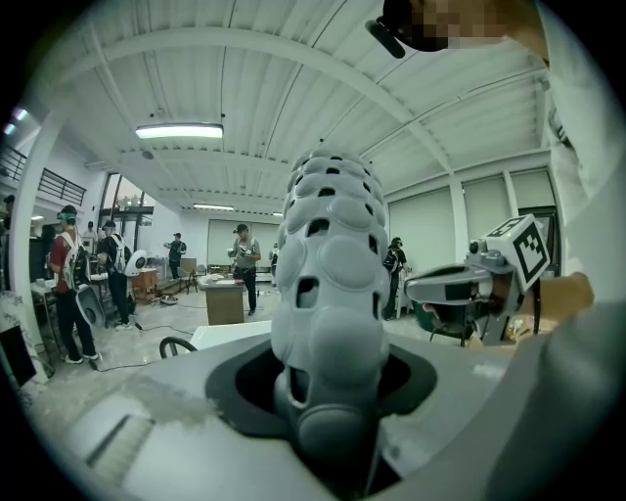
Of the point at (240, 149) and the point at (280, 119), the lower depth value goes to the point at (280, 119).
The depth of the point at (250, 296) is 2.72 meters.
In this image, the depth of the point at (327, 128) is roughly 1.61 meters.
The camera depth at the point at (418, 296) is 0.16 meters.
The estimated distance from the point at (250, 296) to the point at (280, 119) is 2.97 meters.
The z-distance from the camera to the point at (440, 196) is 2.22 meters.
